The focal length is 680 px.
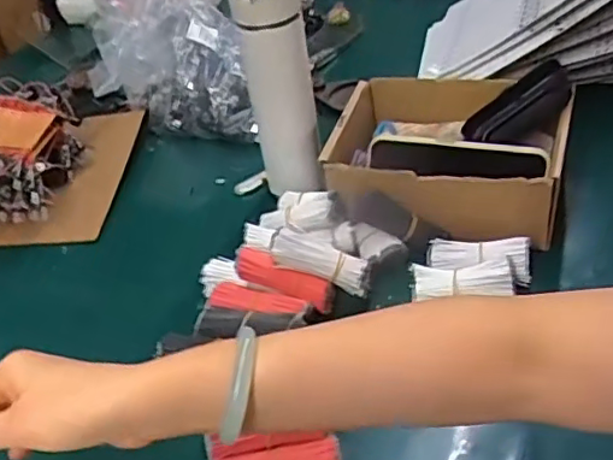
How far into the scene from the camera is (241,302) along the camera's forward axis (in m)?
0.605

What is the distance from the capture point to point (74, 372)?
36.5 centimetres

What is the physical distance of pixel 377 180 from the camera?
0.635 meters

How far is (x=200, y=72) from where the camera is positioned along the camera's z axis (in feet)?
2.937

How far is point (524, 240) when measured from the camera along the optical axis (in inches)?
23.41

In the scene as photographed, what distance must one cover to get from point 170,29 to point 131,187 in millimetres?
233

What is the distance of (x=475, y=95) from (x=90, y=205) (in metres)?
0.445

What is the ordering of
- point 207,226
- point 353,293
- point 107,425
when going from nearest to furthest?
point 107,425
point 353,293
point 207,226

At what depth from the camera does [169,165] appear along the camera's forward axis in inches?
34.19

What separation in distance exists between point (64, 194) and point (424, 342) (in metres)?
0.603

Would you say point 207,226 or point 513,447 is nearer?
point 513,447

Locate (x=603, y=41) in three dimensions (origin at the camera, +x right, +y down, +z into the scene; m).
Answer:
(0.309, -0.191, 0.738)

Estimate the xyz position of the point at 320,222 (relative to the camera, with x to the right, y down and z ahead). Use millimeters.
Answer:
(14, -5, 661)

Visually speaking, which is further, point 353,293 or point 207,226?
point 207,226

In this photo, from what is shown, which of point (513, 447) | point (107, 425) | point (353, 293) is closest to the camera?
point (107, 425)

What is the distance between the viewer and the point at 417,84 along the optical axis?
2.395ft

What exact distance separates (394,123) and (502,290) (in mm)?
243

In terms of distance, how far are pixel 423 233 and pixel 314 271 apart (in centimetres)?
12.3

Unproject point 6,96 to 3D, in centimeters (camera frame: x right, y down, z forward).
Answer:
(-37.4, -16.1, 87.3)

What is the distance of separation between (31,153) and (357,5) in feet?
2.034

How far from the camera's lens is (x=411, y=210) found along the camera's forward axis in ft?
2.097

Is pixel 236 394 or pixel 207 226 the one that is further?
pixel 207 226

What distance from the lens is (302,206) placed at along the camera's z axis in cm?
67.7
